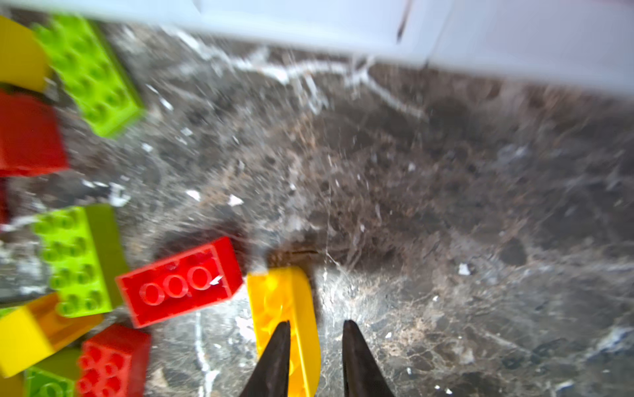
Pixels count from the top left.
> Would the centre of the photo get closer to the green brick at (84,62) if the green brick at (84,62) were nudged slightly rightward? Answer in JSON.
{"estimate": "yes"}
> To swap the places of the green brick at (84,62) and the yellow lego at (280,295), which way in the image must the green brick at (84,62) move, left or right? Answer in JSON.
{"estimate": "right"}
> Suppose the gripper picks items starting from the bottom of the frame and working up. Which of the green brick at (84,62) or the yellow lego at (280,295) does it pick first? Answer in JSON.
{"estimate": "the yellow lego"}
